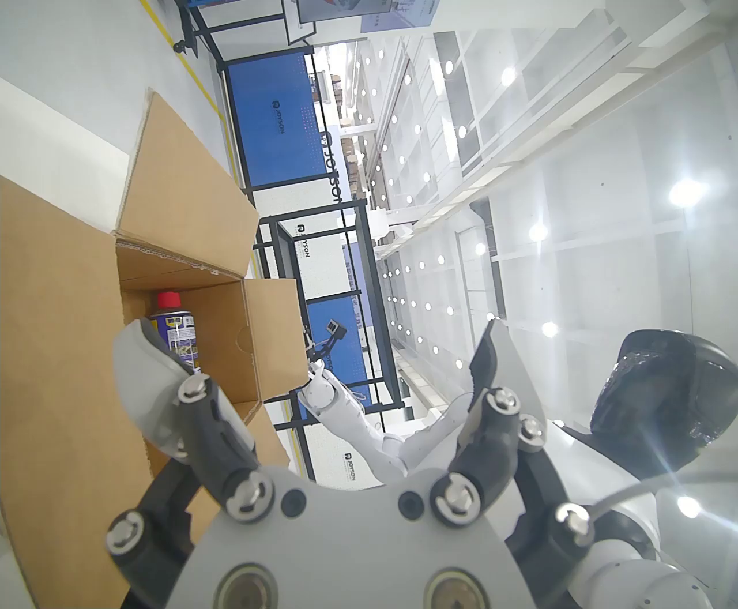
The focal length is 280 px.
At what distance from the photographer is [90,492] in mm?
133

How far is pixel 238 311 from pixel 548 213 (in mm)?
4645

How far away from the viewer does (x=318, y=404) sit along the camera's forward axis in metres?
0.698

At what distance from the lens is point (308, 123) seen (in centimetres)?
312.6

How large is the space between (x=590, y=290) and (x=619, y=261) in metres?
0.469

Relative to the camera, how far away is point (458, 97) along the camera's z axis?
417.7cm

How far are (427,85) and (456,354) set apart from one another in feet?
15.798

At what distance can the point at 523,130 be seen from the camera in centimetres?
359.2

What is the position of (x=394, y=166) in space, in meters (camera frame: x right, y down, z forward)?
(0.867, -2.980, 5.711)

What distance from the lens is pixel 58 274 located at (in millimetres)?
139

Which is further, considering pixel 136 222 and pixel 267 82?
pixel 267 82

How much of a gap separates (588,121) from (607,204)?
109.1 centimetres

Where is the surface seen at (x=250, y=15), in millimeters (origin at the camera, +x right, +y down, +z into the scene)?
(-951, -2740, 2369)

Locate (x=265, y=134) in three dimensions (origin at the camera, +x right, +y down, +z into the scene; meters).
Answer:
(-1.000, -2.017, 3.106)

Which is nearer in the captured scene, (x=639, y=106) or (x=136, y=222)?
(x=136, y=222)

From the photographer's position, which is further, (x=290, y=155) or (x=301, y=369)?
(x=290, y=155)

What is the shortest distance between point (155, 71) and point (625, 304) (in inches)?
197.52

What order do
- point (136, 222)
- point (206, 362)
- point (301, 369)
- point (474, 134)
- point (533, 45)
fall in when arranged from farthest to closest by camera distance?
point (474, 134) > point (533, 45) > point (301, 369) > point (206, 362) > point (136, 222)

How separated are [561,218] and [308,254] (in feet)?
11.320

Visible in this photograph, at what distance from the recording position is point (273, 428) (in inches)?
20.03

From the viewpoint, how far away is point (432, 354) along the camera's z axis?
619.5 cm

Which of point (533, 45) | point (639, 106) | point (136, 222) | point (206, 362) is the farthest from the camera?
point (533, 45)

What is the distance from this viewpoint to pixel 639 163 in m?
2.857
